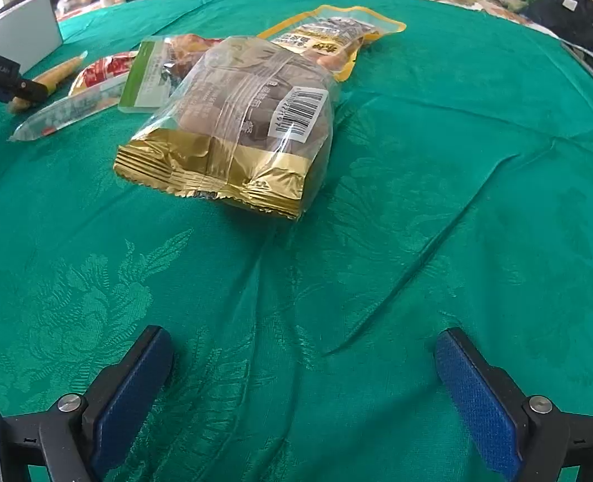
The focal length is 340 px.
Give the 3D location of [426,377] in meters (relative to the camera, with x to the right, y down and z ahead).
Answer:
(0.045, 0.048, 0.107)

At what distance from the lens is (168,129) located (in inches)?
4.49

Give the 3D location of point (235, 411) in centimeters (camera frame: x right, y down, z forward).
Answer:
(-2.0, 5.6, 10.3)

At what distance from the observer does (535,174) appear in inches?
6.64

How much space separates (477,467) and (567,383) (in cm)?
5.3

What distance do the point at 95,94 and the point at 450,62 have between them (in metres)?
0.302

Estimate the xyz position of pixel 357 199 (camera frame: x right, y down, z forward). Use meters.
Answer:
(0.028, -0.019, 0.157)

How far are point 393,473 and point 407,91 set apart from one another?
0.229m

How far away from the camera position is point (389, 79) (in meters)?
0.232

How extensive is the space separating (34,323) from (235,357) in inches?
3.84

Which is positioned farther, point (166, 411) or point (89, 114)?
point (89, 114)

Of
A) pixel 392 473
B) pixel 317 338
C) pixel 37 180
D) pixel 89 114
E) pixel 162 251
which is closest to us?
pixel 392 473

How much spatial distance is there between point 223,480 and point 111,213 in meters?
0.133

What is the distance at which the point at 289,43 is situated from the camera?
23.1 centimetres

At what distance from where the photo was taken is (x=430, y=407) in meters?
0.101

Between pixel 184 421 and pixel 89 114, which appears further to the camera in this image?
pixel 89 114

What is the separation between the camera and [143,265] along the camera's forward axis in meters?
0.138

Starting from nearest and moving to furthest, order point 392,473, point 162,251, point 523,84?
point 392,473, point 162,251, point 523,84

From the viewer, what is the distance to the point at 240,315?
0.124m

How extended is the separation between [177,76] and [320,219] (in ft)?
0.523

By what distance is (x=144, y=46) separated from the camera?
0.220 meters

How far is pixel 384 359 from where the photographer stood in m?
0.112

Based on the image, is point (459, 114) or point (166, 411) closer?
point (166, 411)
